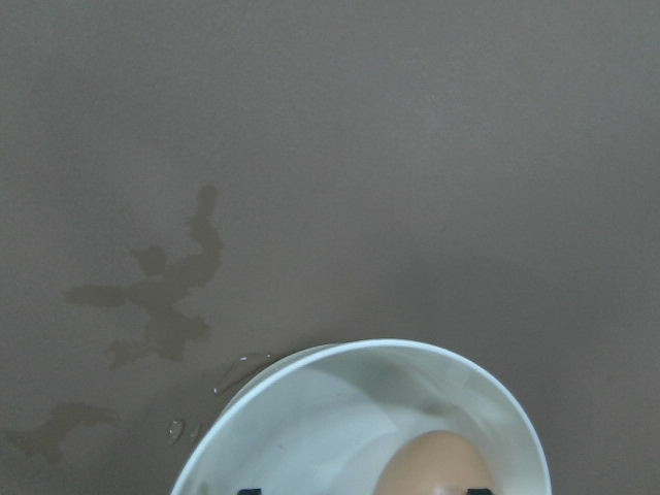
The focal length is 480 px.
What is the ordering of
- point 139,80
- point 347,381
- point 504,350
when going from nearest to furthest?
point 139,80
point 347,381
point 504,350

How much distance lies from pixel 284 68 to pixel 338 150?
35mm

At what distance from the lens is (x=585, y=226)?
0.21 meters

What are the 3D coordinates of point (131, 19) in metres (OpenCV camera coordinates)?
(-0.066, -0.077, 0.160)

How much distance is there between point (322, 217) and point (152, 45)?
0.271ft

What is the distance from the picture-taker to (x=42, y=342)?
0.16 metres

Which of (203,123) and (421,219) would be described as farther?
(421,219)

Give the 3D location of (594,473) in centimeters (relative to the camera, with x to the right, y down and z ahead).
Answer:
(12.1, 10.3, 22.0)

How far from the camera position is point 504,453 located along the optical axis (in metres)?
0.19

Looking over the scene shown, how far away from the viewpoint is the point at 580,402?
21.6 centimetres

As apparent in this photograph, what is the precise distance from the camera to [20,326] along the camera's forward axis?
0.506 feet

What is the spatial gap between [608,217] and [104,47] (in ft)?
0.70

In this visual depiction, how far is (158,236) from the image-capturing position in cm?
16.5

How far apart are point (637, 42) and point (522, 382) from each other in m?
0.16

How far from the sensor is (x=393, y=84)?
0.19m

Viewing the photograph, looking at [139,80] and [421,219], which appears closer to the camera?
[139,80]

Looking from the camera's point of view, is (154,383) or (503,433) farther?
(503,433)

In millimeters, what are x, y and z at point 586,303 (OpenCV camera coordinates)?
(115, 24, 215)

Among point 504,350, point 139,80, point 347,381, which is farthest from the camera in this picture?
point 504,350

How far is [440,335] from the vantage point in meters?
0.20

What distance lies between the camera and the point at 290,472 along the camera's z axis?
177 mm

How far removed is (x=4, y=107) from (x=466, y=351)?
0.19 metres

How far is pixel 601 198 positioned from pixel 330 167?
0.13 metres
